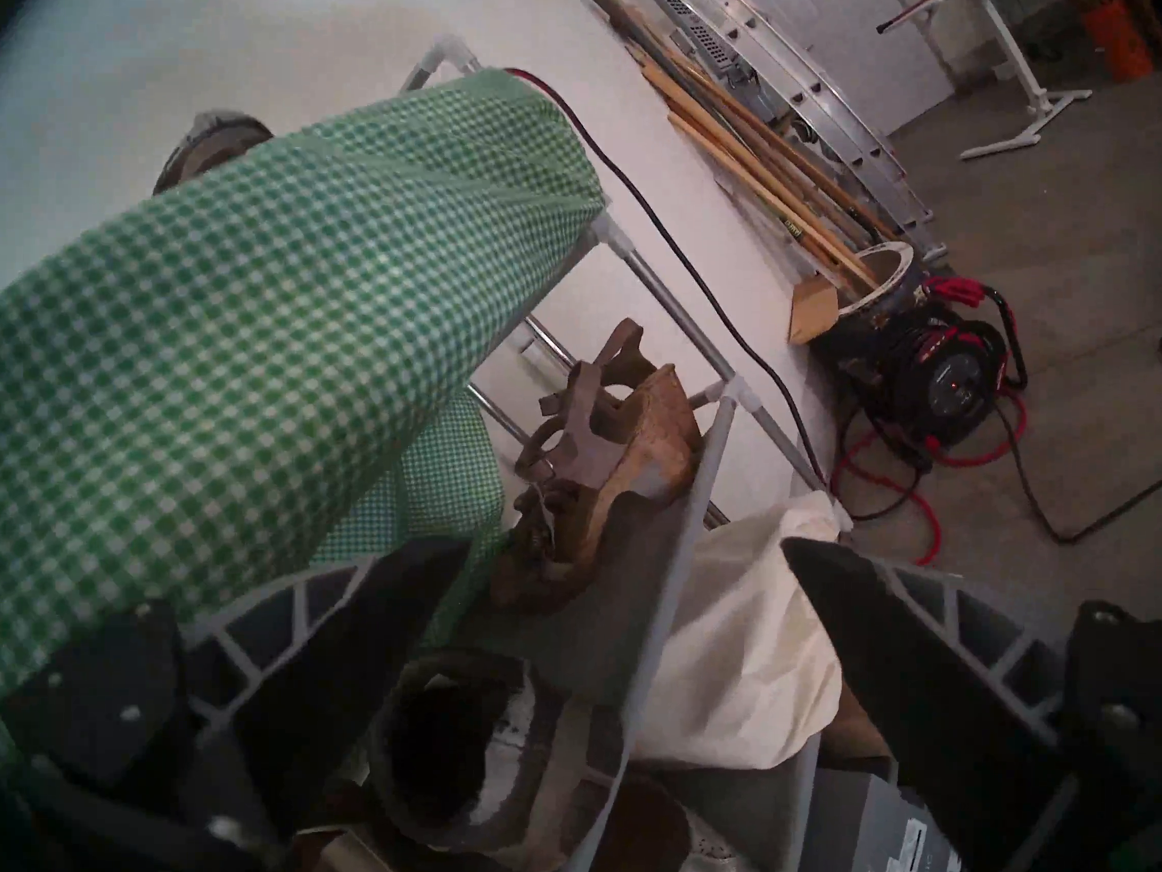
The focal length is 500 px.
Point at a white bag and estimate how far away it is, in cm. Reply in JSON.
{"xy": [745, 687], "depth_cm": 32.1}
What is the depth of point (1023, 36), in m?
2.31
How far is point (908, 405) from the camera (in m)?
1.04
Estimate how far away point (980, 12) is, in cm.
168.7
